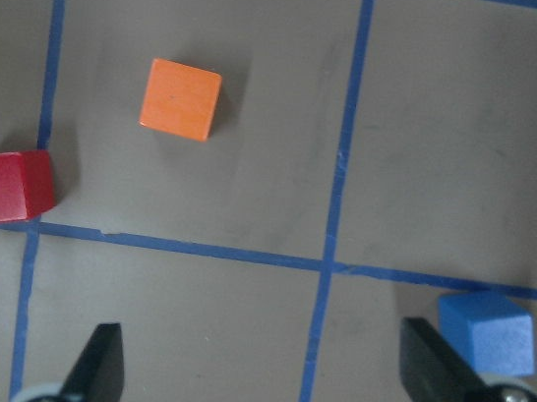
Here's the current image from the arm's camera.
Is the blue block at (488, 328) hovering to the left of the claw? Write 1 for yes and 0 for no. 0
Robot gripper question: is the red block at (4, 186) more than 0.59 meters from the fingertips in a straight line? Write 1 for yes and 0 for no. 0
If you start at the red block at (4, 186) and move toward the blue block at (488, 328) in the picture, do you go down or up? down
